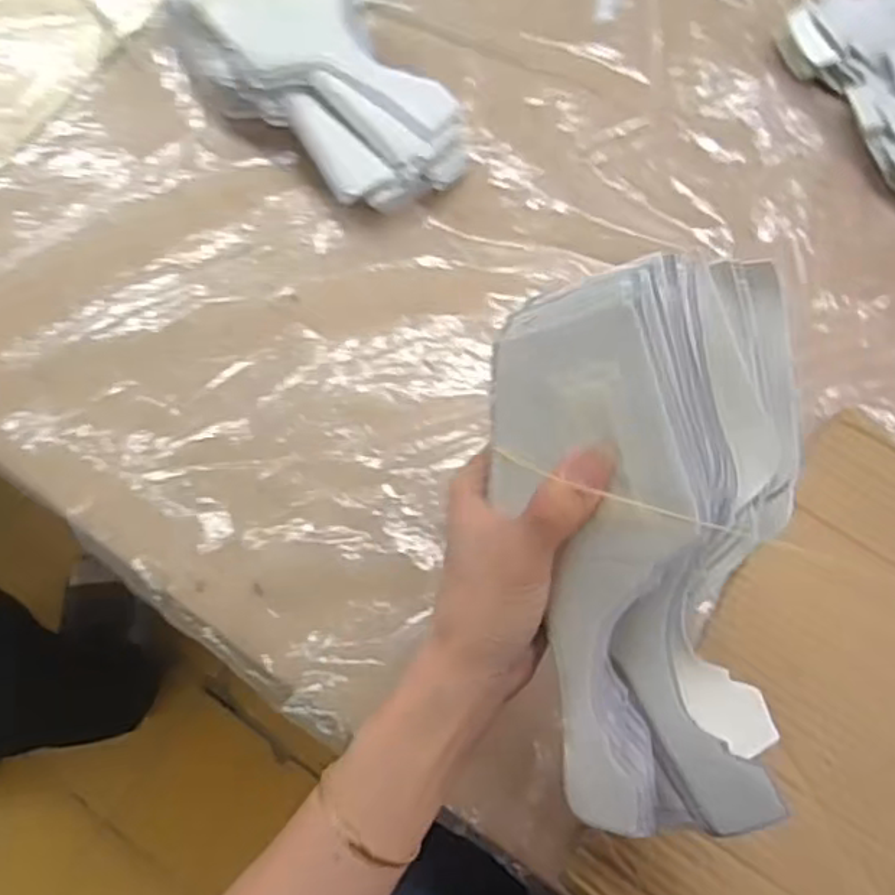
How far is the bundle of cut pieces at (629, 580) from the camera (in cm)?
31.5
